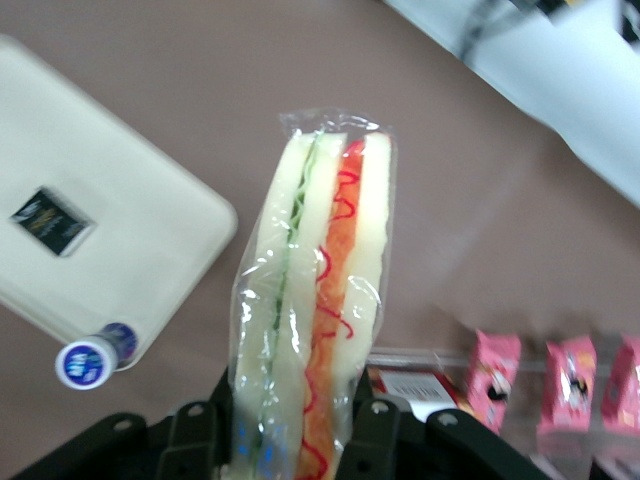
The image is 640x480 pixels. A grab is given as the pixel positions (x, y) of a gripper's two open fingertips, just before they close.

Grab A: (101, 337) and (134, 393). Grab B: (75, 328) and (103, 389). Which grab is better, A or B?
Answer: B

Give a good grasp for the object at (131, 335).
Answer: [[77, 329], [117, 381]]

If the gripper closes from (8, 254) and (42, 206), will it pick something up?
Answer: No

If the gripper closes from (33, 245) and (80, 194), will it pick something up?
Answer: Yes

